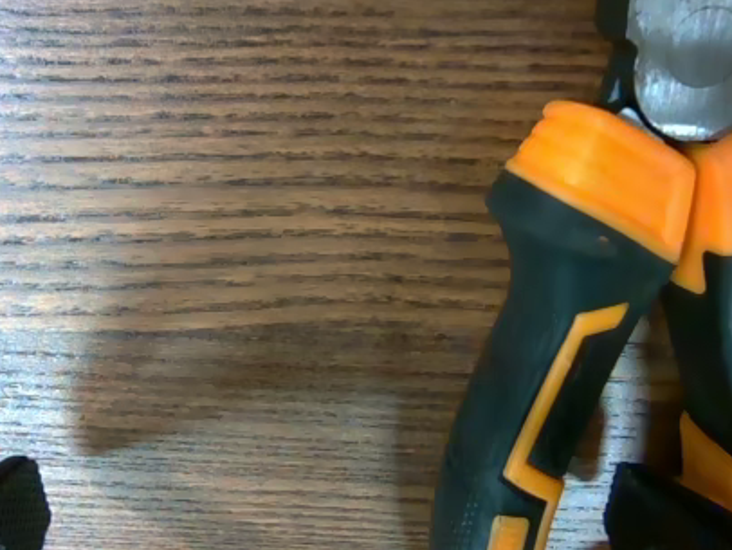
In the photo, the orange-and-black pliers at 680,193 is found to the right of the gripper.
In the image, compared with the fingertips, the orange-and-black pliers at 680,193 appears higher.
